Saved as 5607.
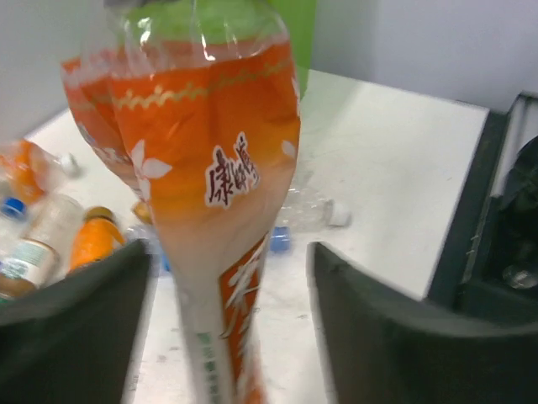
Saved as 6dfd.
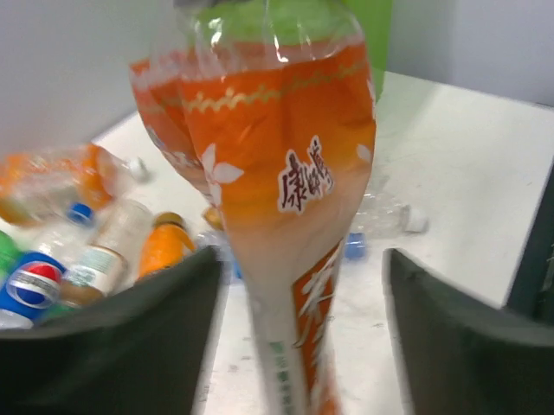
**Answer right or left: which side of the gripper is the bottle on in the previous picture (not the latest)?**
Left.

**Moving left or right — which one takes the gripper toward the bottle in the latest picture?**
Left.

